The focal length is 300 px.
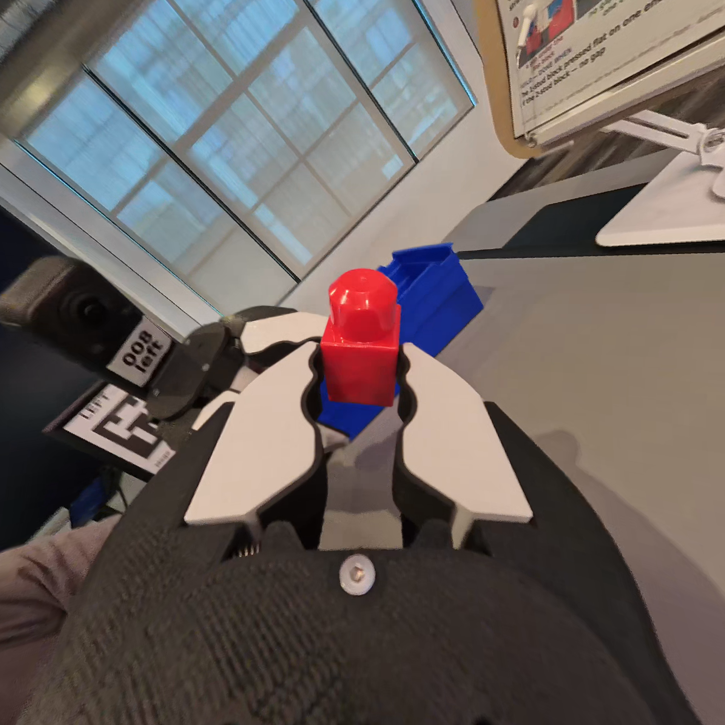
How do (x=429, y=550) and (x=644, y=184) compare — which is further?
(x=644, y=184)

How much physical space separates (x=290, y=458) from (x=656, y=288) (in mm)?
330

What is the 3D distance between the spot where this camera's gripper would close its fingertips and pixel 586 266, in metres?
0.322

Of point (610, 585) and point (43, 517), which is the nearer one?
point (610, 585)

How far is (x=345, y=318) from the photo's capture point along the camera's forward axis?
0.115 m

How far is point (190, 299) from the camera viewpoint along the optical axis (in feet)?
8.725

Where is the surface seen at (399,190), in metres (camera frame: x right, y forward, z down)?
(0.337, 2.786, -1.572)

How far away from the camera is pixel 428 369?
10.9cm

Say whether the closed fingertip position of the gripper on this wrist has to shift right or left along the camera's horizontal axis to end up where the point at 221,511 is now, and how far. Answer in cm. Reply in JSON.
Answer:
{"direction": "left", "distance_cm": 2.8}

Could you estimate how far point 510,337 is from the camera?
13.39 inches

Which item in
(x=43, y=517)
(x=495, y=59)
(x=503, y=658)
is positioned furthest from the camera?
(x=43, y=517)

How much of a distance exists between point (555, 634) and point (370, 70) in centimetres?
351.4

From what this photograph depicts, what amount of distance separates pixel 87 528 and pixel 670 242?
67.9 centimetres

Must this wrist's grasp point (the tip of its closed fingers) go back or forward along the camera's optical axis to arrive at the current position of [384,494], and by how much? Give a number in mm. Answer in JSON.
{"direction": "forward", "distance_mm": 170}

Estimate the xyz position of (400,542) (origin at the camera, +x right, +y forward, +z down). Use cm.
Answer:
(3.3, 26.4, 15.6)

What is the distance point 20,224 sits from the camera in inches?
43.25

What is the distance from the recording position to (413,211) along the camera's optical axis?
9.382 feet

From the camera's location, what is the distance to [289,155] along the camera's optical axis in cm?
258.6

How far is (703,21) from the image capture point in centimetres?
16.9

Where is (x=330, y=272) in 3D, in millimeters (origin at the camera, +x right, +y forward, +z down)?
(-300, 2858, -850)

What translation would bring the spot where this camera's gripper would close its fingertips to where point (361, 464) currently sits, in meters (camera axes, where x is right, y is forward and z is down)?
(0.000, 0.233, 0.133)

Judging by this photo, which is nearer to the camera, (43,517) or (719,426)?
(719,426)

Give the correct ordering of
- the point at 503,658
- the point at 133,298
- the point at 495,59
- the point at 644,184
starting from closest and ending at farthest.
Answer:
the point at 503,658 < the point at 495,59 < the point at 644,184 < the point at 133,298

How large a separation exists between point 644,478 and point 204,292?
3.081 m

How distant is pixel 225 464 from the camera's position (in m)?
0.074

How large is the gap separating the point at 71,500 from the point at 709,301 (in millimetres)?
2173

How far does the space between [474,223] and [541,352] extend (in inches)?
18.95
